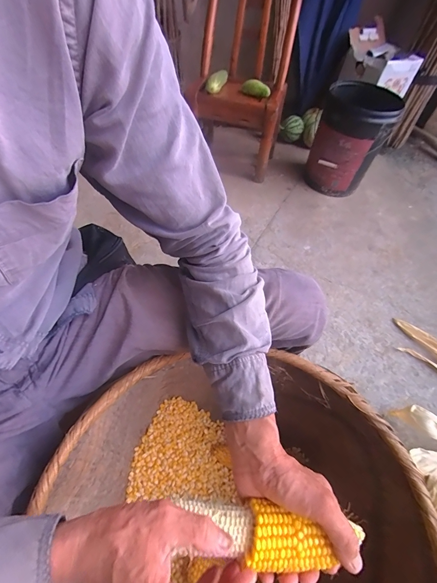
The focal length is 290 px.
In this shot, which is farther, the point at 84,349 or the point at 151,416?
the point at 151,416

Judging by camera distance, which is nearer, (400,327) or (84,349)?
(84,349)

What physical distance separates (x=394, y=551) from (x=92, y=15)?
0.662m

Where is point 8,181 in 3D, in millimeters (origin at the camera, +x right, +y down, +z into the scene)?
(-143, -75, 197)

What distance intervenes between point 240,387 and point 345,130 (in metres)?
1.251

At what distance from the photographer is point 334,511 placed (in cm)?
25.6

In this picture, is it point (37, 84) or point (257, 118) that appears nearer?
point (37, 84)

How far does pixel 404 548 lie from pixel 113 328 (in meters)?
0.495

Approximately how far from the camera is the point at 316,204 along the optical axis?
51.47 inches

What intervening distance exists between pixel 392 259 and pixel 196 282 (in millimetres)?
1079

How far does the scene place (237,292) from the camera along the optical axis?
12.91 inches

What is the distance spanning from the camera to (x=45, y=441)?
40.5 centimetres

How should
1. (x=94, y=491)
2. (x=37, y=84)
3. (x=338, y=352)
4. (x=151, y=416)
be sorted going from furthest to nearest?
(x=338, y=352) > (x=151, y=416) > (x=94, y=491) > (x=37, y=84)

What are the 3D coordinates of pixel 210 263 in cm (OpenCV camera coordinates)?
(-0.9, -3.2, 33.1)

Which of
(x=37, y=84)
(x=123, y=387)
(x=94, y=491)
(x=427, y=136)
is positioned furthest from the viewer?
(x=427, y=136)

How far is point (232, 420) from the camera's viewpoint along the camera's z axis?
30.5cm

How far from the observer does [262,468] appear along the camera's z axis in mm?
276

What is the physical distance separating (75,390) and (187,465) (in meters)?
0.372

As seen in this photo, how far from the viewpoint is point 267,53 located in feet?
4.752

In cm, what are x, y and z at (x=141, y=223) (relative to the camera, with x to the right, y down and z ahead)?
(-8.3, -7.3, 31.2)

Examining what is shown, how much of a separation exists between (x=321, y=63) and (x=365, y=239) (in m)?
1.005

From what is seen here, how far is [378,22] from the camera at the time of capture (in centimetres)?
153.4

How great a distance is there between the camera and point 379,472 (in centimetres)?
48.6
